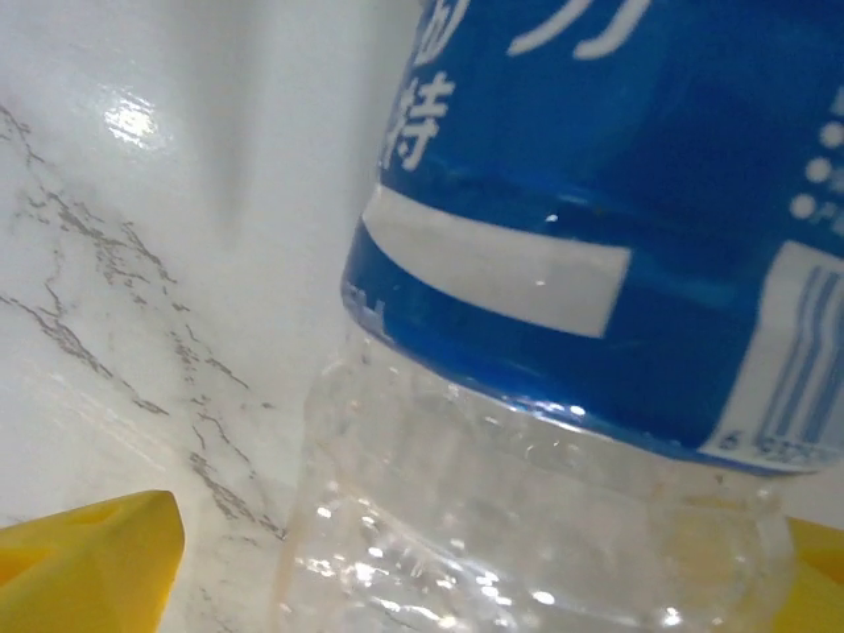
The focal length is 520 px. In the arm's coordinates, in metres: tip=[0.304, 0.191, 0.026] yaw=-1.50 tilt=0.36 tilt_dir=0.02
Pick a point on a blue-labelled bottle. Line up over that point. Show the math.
Blue-labelled bottle: pixel (470, 513)
Going straight down, the gripper lands at: (424, 503)
Error right in the picture ≈ 0.009 m
Error up in the picture ≈ -0.002 m
Picture right, in the arm's axes = (cos(yaw), sin(yaw)) = (cos(-1.50), sin(-1.50)) = (0.071, -0.997)
Picture up, in the arm's axes = (-sin(yaw), cos(yaw)) = (0.997, 0.071)
Move = error right × picture right + error up × picture up = 0.009 × (0.071, -0.997) + (-0.002) × (0.997, 0.071) = (-0.001, -0.009) m
New position = tip + move = (0.304, 0.191) + (-0.001, -0.009) = (0.303, 0.182) m
Distance to move = √((-0.001)² + (-0.009)²) = 0.009 m
Lined up before moving (within 0.02 m)? 0.009 < 0.02, so yes
